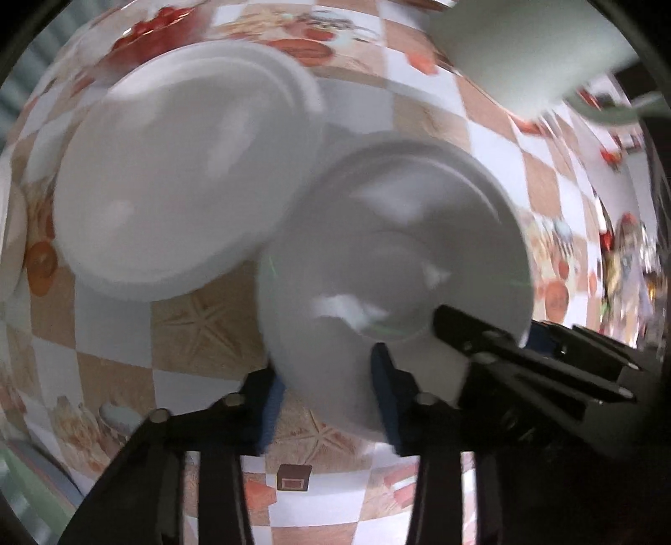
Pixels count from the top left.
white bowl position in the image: (389,260)
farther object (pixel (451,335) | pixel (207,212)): pixel (207,212)
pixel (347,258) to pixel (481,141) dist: 17.9 centimetres
